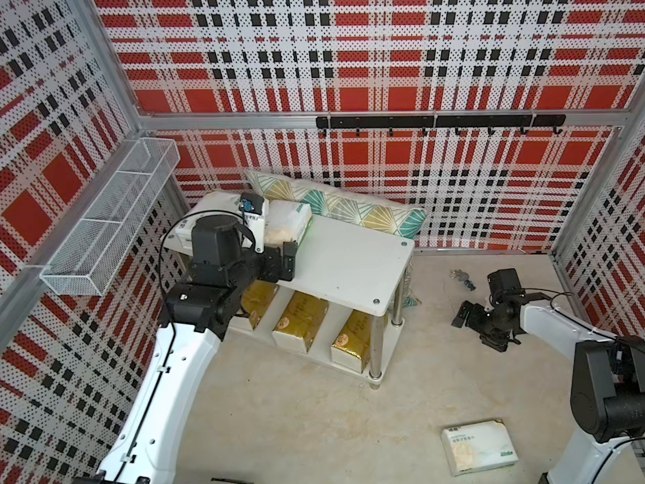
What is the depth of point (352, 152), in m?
1.012
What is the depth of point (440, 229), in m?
1.250
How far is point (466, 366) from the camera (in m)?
0.987
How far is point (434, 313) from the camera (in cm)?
109.8
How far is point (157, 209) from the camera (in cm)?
103.1
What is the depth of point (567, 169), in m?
1.050
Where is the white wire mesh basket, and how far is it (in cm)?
(85, 262), 69.7 cm
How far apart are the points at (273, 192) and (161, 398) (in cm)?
54.8
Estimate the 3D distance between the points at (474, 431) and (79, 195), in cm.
94.8
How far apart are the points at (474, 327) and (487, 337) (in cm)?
3.8
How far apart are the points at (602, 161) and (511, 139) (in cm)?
25.3
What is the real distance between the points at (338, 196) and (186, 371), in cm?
51.5
